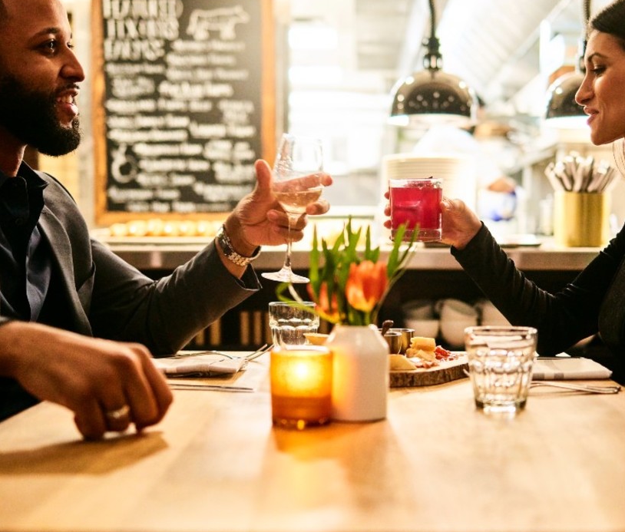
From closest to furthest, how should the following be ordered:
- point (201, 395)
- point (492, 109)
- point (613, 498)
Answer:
point (613, 498) → point (201, 395) → point (492, 109)

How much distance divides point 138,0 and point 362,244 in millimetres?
1914

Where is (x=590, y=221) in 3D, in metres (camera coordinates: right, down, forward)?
(1.10, -0.18, 3.18)

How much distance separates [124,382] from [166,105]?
3.37 meters

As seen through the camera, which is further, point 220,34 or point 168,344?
point 220,34

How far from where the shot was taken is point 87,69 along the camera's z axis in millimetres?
4177

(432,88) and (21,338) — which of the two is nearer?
(21,338)

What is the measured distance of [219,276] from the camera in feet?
5.62

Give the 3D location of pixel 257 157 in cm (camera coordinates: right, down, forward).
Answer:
(-29, -57, 423)

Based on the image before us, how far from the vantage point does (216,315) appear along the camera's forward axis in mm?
1753

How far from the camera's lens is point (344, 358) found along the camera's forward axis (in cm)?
113

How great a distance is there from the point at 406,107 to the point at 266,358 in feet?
5.16

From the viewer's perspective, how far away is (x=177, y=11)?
13.5 ft

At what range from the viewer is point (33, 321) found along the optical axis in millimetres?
1570

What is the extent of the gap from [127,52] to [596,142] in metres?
2.84

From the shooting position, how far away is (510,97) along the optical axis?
8.12m

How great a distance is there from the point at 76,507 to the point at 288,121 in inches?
141

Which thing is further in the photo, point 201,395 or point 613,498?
point 201,395

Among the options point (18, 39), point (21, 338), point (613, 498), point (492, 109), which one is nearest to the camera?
point (613, 498)

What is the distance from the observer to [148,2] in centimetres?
412

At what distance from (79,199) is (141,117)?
1.76 ft

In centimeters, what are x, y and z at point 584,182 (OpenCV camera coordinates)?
(108, -33, 318)

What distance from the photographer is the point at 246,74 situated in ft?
13.6
